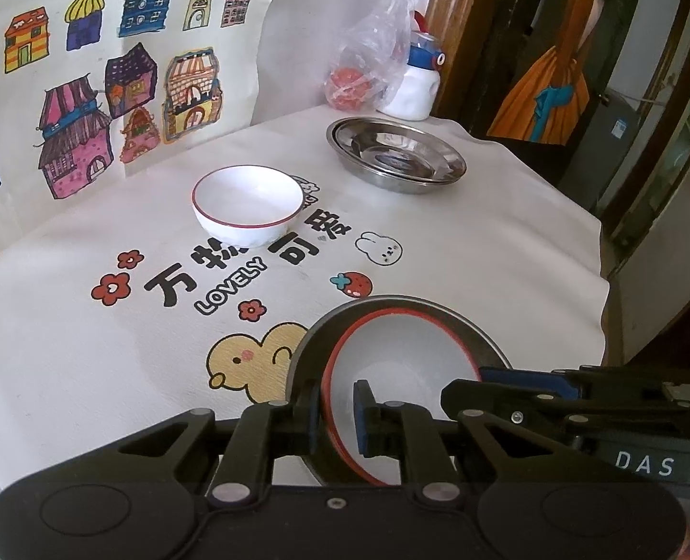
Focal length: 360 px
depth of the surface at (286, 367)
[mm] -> About 212mm.
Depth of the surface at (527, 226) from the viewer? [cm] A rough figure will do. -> About 40cm.
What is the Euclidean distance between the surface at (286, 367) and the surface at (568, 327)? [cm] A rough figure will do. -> About 26cm.
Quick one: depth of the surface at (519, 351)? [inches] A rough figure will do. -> About 10in.
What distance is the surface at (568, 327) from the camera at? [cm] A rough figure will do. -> About 29cm.
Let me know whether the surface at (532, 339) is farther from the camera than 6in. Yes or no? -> Yes.
